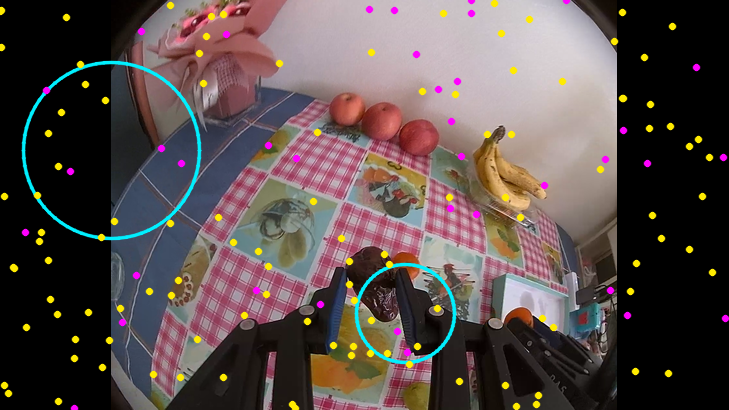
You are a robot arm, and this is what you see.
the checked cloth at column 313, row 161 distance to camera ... 12.2 inches.
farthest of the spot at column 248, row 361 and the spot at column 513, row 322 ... The spot at column 513, row 322.
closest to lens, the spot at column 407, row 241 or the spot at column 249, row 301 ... The spot at column 249, row 301.
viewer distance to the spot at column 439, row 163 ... 15.7 inches.
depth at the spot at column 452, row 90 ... 13.3 inches.
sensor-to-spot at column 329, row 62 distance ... 14.3 inches.
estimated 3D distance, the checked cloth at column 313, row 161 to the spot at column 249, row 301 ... 8.9 inches.
